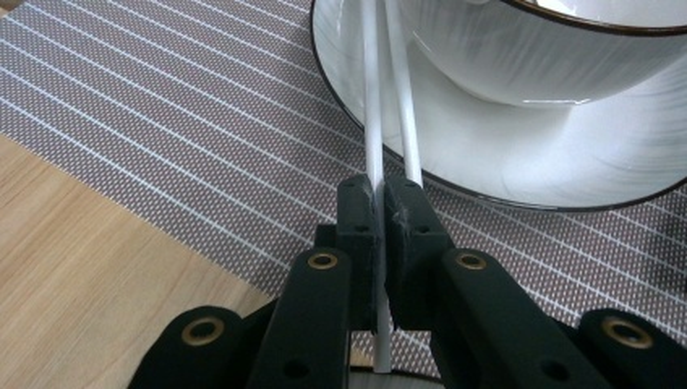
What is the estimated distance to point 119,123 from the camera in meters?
0.160

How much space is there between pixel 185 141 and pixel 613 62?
0.160 meters

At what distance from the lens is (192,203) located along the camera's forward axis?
5.69 inches

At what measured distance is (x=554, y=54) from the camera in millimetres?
102

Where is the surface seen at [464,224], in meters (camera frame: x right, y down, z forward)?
(0.050, 0.012, 0.146)

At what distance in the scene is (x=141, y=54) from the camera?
179 mm

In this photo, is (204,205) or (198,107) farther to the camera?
(198,107)

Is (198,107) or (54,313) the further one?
(198,107)

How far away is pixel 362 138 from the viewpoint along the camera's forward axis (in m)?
0.161

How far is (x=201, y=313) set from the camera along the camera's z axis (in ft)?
0.200

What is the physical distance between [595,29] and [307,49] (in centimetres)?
13.0

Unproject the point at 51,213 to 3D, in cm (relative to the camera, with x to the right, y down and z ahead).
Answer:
(-11.8, 0.7, 14.1)

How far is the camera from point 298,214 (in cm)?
14.4

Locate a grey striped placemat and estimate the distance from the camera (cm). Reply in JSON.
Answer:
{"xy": [162, 122], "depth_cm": 16.1}

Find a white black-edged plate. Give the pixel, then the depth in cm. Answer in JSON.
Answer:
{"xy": [486, 162], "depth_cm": 14.8}

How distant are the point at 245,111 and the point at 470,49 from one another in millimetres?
102

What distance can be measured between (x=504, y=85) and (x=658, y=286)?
0.333 ft

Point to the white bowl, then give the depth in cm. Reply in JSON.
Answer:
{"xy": [550, 55], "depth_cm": 10.4}

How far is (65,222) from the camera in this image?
0.139 m
